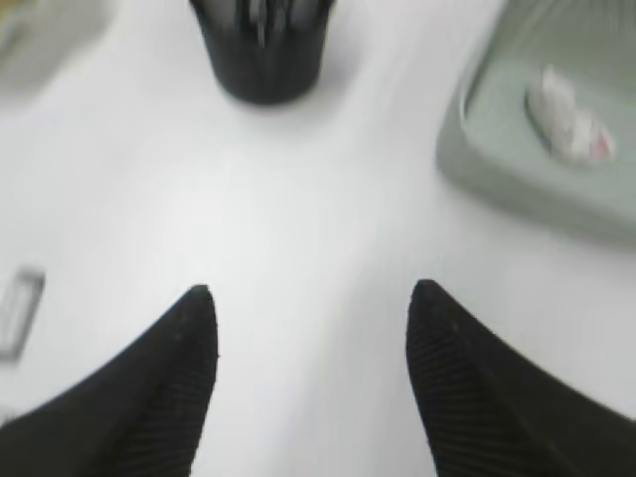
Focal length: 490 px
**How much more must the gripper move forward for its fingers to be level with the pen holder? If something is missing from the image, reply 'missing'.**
The axial distance from the jaws to the pen holder is 18.3 cm.

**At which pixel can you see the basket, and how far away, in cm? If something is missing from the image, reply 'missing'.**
(497,168), 25.9 cm

